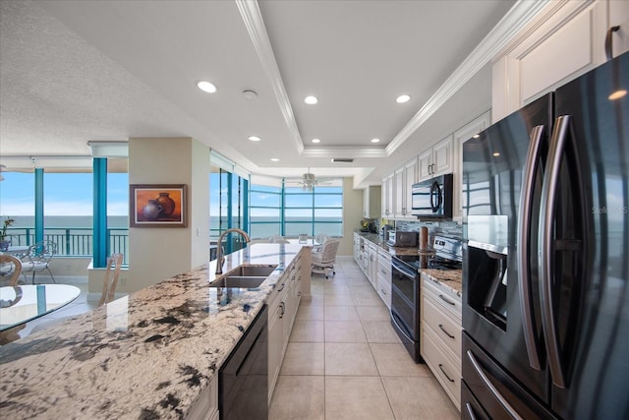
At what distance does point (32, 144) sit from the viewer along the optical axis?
382 cm

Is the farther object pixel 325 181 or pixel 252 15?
pixel 325 181

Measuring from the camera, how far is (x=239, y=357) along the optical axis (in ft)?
3.06

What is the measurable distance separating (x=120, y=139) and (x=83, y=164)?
1.90 metres

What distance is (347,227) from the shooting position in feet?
22.8

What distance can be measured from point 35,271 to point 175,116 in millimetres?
5122

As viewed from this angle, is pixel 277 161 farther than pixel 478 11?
Yes

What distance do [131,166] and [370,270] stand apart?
4.54 meters

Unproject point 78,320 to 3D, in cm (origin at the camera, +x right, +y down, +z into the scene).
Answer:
(-112, 52, 103)

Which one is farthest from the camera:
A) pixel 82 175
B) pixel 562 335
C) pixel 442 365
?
pixel 82 175

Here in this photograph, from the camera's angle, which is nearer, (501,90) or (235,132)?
(501,90)

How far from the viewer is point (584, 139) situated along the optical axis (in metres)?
0.62

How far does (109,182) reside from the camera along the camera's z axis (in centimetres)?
407

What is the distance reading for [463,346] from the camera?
1.27m

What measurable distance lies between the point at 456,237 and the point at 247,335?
8.60 feet

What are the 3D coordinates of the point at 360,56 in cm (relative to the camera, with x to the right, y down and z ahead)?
(32, -108, 153)

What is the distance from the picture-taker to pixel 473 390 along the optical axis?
1.16 metres

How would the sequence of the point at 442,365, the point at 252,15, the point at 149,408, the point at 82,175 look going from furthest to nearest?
the point at 82,175 > the point at 442,365 > the point at 252,15 > the point at 149,408

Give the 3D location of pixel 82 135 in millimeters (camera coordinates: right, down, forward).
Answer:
(-3684, -1184, 3439)

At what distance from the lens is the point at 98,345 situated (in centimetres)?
82

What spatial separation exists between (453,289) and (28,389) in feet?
6.47

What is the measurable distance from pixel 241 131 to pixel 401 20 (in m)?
1.91

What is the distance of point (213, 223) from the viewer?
15.3 ft
